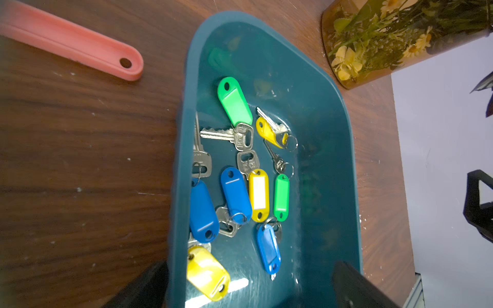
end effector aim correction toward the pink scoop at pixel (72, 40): left 10.1 cm, up 10.4 cm
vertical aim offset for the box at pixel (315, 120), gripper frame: up 4.5 cm
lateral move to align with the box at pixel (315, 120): right 7.4 cm
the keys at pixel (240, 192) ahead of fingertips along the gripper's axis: 6.7 cm
